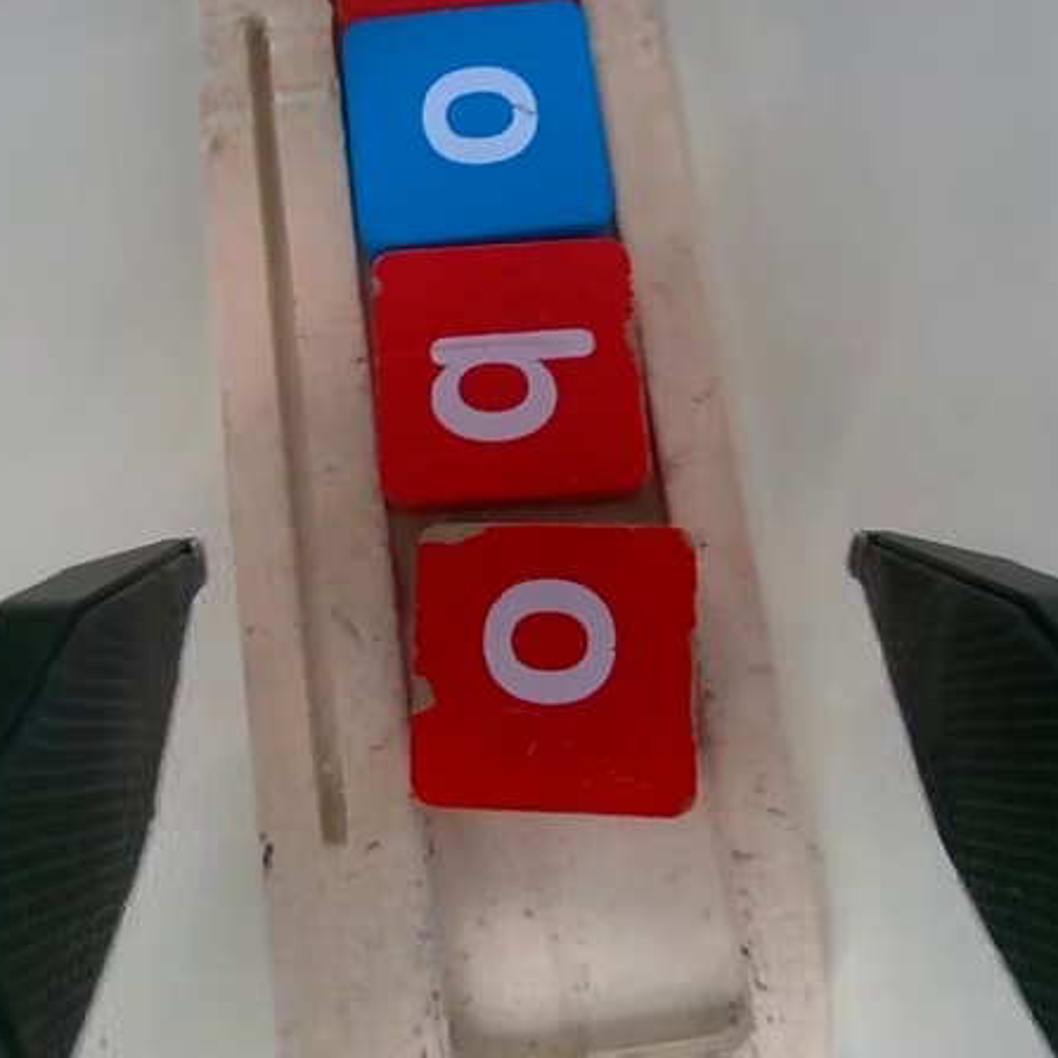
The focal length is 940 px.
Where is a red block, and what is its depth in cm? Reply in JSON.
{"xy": [552, 661], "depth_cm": 9.8}
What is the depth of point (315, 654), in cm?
10.9
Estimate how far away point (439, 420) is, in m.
0.11
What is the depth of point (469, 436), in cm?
10.7
